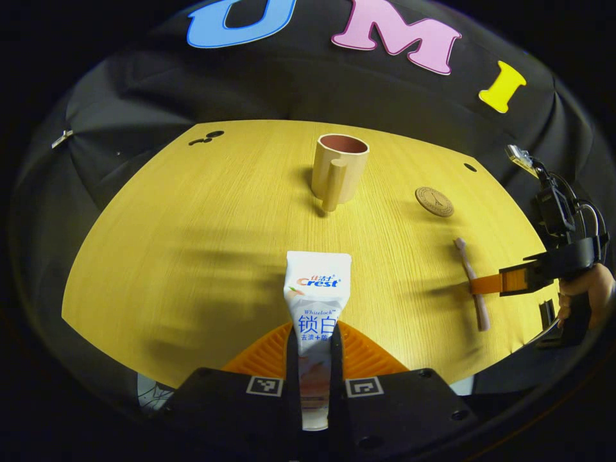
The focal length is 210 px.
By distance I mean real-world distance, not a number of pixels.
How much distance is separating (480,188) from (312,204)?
52.2 centimetres

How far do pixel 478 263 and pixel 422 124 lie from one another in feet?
1.76

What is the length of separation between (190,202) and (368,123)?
0.58 metres

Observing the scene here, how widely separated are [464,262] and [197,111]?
0.83 metres

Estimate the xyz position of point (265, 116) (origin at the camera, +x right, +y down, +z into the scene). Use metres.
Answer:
(-0.139, -0.416, 0.553)

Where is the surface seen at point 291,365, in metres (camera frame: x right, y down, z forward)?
(-0.009, 0.078, 0.084)

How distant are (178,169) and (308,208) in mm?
319

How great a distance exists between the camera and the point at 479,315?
203 millimetres

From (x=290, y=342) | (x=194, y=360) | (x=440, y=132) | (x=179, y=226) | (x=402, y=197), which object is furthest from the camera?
(x=440, y=132)

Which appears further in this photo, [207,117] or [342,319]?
[207,117]

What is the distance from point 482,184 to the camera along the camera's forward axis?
1.509ft

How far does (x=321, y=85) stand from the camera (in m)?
0.44

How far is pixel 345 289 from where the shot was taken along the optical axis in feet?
0.43

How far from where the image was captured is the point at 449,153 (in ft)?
1.88

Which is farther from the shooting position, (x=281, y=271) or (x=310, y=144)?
(x=310, y=144)

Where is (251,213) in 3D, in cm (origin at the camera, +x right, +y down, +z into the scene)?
(-8.6, -2.9, 30.0)

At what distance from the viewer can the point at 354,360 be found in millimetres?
87

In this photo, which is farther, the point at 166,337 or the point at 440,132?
the point at 440,132

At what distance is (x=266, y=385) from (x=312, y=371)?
0.05 m

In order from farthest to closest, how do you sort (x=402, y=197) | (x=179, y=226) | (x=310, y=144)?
(x=310, y=144), (x=402, y=197), (x=179, y=226)

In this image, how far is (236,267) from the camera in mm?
239

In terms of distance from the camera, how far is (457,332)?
0.19 metres

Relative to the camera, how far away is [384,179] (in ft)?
1.28
